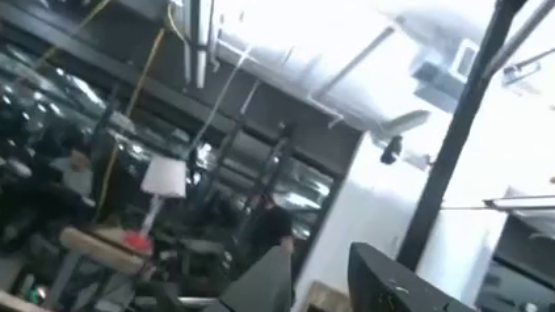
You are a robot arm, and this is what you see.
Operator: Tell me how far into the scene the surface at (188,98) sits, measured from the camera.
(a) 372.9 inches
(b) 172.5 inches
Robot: (b)
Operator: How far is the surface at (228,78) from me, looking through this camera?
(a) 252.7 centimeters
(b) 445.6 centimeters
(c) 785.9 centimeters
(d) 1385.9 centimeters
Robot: (b)
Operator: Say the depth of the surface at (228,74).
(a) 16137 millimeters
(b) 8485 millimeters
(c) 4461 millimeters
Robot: (c)
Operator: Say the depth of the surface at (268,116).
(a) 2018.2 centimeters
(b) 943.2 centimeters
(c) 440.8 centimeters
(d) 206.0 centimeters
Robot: (c)
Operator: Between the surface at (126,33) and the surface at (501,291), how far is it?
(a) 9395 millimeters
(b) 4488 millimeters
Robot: (b)
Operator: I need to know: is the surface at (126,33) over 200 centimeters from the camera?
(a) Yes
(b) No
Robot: (a)
